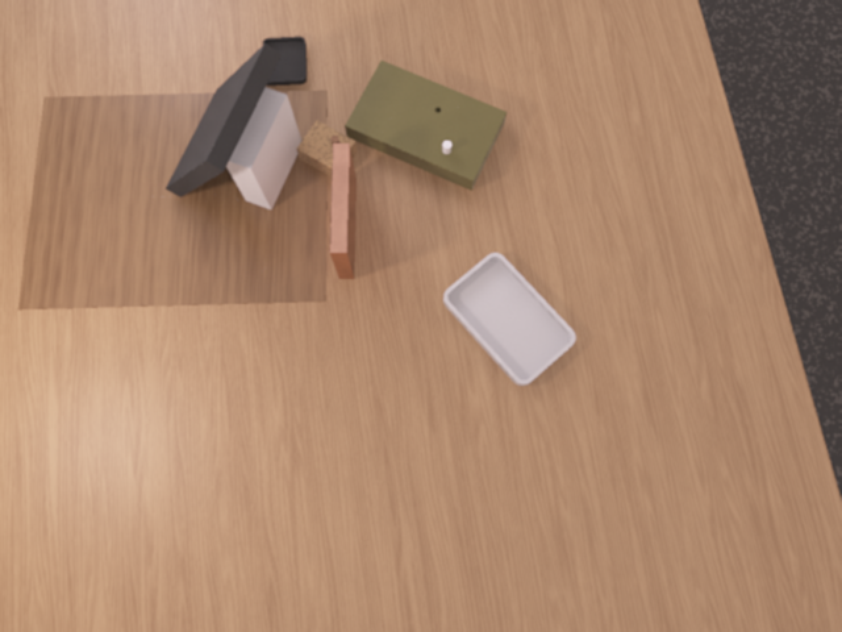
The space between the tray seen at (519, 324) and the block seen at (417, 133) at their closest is 107 millimetres.
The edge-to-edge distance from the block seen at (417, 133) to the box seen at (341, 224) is 57 millimetres.
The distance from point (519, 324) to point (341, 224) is 284 millimetres.
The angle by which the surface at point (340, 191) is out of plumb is 90°.
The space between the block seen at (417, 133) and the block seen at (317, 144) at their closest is 13 millimetres.
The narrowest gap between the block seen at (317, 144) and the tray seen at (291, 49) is 86 millimetres.
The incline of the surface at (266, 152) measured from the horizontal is 88°.
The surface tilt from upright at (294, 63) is 90°.
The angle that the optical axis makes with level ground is 75°.
